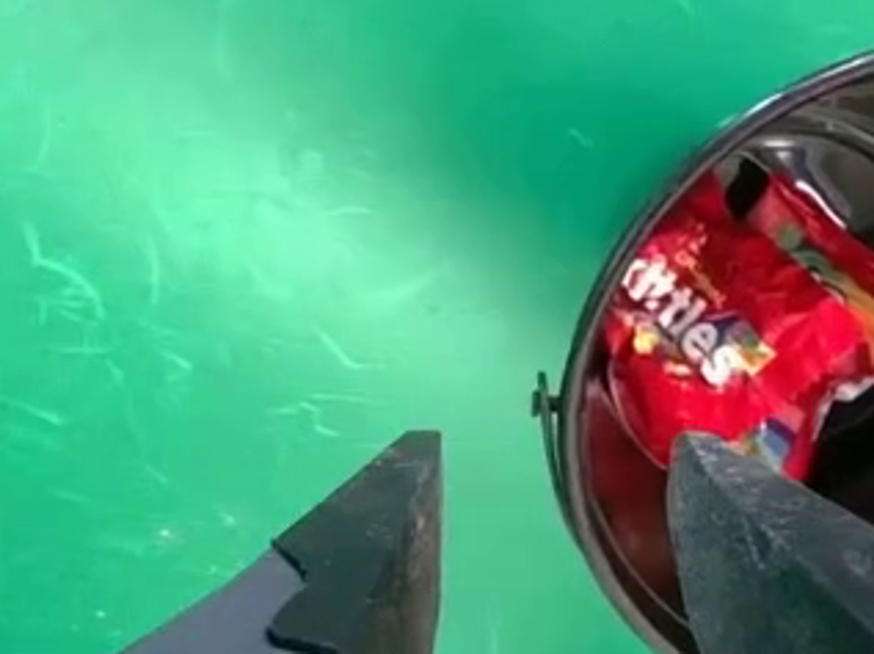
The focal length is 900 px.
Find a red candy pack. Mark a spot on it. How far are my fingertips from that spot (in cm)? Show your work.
Where the fingertips would meet: pixel (585, 484), depth ≈ 10.9 cm
Red candy pack: pixel (765, 313), depth ≈ 23.6 cm
Ahead = object depth - fingertip depth = 23.6 - 10.9 = 12.7 cm
Right of the fingertips ≈ 6.0 cm
Down from the fingertips ≈ -2.4 cm
Straight-line distance = sqrt(ahead^2 + right^2 + down^2) = sqrt(12.7^2 + 6.0^2 + (-2.4)^2) = 14.2 cm
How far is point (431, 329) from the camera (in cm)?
28.9
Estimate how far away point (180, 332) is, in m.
0.29
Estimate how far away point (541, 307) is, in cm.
28.7
